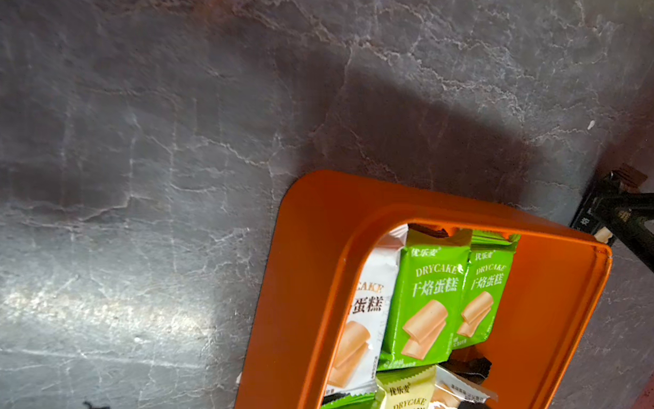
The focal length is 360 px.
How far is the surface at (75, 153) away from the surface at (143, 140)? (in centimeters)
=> Around 2 cm.
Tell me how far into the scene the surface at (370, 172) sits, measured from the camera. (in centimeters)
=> It's about 19 cm away.
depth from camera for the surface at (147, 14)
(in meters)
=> Estimated at 0.12 m.
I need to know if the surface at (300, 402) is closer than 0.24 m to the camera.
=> yep
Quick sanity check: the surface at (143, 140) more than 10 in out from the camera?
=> nope
